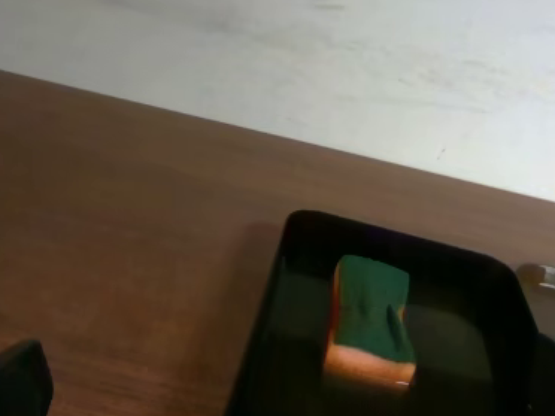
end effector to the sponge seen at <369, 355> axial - 0.15 m
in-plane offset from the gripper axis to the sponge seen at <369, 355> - 0.05 m right, 0.15 m down
